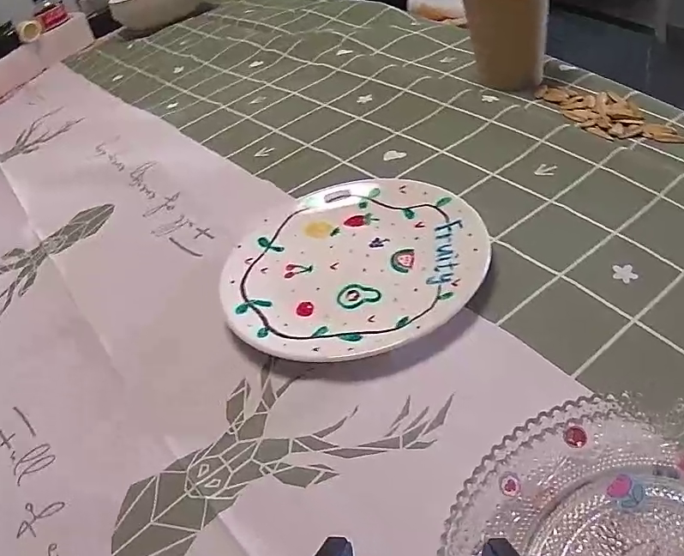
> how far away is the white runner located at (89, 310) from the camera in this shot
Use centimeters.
38.3 cm.
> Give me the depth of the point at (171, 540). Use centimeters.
24.7 cm.
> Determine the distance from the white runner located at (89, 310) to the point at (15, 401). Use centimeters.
7.4 cm.
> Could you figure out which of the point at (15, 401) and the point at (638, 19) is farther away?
The point at (638, 19).
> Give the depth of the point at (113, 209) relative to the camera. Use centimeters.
47.5 cm.
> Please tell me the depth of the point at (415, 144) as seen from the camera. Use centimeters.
44.4 cm.
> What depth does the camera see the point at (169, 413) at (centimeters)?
30.2 cm.
